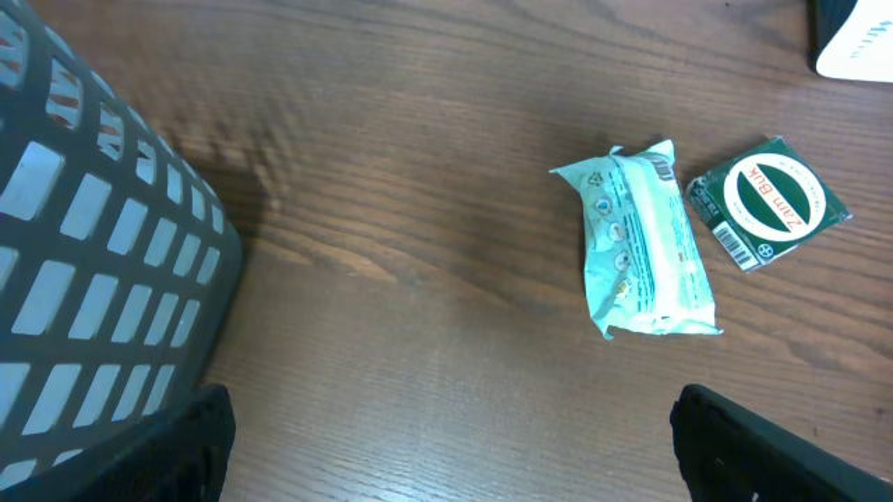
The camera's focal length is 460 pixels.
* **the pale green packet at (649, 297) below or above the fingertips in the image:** above
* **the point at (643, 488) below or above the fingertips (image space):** below
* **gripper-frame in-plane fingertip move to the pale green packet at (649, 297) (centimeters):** 10.9 right / 5.9 down
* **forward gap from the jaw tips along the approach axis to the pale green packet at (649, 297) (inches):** 5.5
